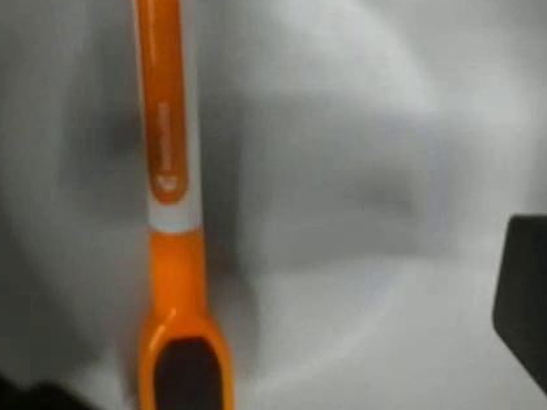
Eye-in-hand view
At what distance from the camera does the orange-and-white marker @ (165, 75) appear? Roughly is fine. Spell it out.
sixteen centimetres

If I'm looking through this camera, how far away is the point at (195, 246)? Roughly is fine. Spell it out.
eighteen centimetres

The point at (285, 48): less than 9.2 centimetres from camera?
no

